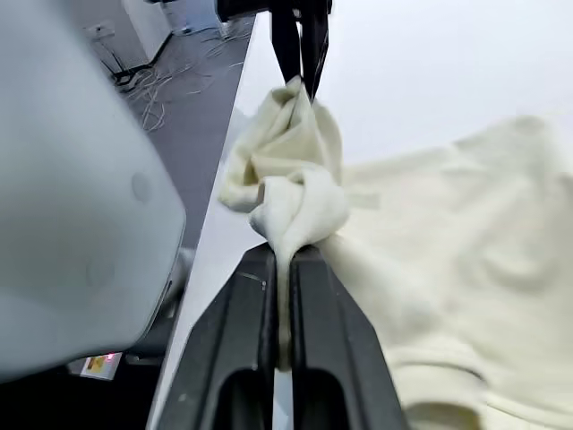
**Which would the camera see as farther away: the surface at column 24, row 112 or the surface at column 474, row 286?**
the surface at column 474, row 286

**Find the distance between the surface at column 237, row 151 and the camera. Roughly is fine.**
14 centimeters

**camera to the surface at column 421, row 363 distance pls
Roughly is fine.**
14 centimeters

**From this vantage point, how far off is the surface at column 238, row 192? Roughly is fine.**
13 centimeters

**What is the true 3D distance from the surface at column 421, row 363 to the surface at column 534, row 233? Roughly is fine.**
12 centimeters

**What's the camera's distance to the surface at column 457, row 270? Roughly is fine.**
18 centimeters

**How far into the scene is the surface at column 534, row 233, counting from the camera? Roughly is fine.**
18 centimeters

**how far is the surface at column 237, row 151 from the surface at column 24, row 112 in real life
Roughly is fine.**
10 centimeters

